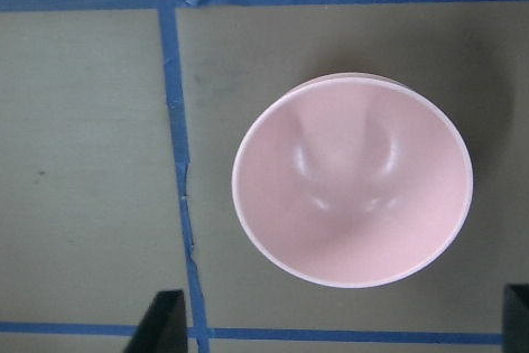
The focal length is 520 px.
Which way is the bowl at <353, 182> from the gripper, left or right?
right
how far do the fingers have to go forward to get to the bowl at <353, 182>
around 0.14 meters
